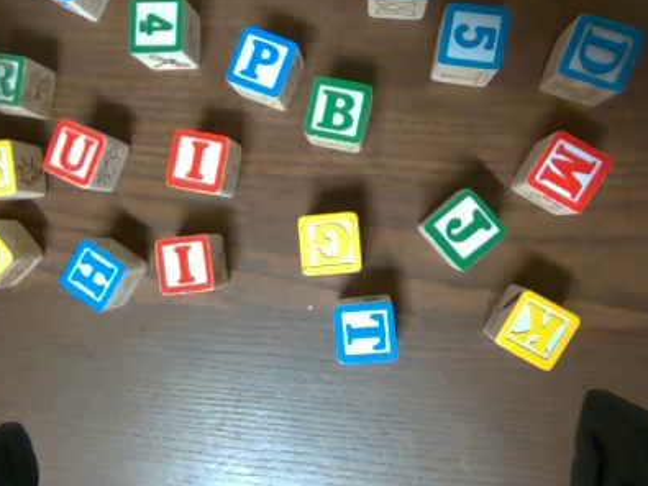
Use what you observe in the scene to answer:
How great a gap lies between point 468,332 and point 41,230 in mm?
259

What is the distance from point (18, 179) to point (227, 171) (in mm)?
121

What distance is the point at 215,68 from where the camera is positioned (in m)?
0.305

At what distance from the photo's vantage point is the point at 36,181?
305 mm

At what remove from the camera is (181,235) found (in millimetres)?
308

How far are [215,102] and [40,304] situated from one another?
0.165m

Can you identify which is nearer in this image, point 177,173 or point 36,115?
point 177,173

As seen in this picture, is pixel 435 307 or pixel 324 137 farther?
pixel 435 307

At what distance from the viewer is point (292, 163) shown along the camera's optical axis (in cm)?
30.2

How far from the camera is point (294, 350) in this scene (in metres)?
0.304

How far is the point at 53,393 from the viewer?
0.318 meters

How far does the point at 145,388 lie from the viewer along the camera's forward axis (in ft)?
1.026

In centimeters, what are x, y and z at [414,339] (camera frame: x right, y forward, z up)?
(5.0, 29.8, -5.3)

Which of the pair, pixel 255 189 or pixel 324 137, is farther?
pixel 255 189

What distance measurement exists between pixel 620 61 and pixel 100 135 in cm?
26.0

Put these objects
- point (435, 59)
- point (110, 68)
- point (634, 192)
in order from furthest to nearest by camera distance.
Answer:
point (110, 68), point (634, 192), point (435, 59)

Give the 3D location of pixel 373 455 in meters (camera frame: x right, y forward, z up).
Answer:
(0.028, 0.301, -0.121)

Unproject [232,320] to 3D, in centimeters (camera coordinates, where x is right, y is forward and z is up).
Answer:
(-5.4, 30.7, -4.6)

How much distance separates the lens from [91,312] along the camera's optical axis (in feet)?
1.032

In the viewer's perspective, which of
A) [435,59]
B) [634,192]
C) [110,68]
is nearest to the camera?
[435,59]

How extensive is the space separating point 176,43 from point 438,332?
20.9cm

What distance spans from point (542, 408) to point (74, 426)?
0.275 metres

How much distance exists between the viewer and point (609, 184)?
0.288m
